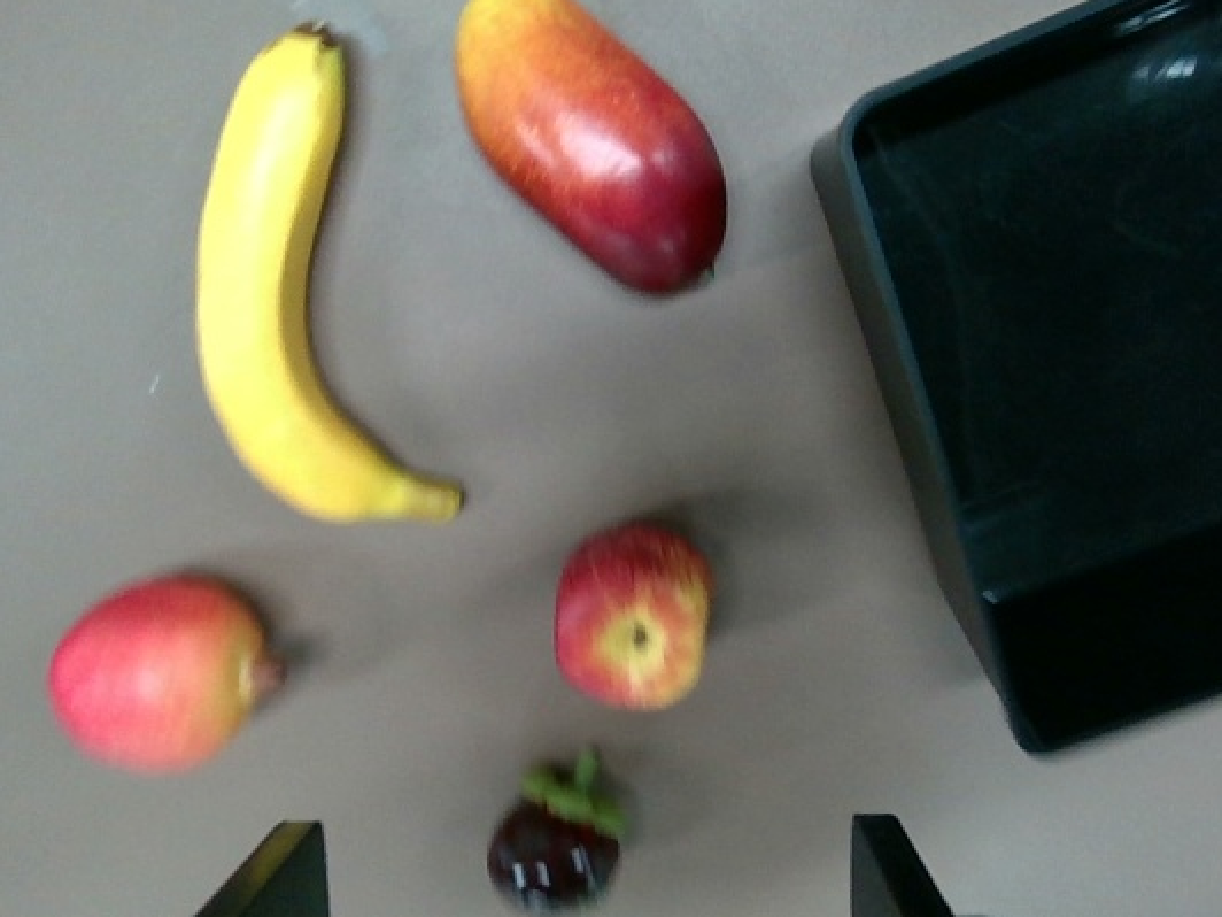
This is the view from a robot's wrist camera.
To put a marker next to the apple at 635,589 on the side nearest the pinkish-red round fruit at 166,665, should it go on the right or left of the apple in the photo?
left
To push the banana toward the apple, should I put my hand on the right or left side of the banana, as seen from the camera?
left
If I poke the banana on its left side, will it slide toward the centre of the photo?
yes
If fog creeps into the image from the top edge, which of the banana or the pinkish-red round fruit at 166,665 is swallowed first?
the banana
